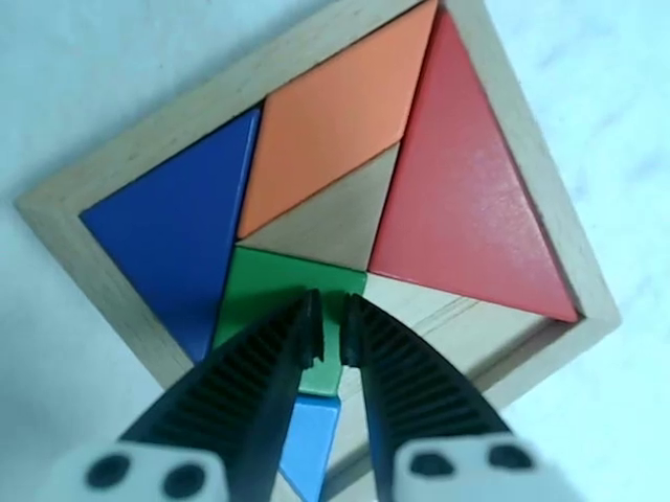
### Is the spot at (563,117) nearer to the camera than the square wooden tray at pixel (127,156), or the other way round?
square wooden tray at pixel (127,156)

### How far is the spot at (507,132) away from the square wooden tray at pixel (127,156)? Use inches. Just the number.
3.8

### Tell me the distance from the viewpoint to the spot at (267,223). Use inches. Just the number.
4.6

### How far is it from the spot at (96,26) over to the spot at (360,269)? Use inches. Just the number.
3.4

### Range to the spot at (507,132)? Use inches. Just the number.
5.0

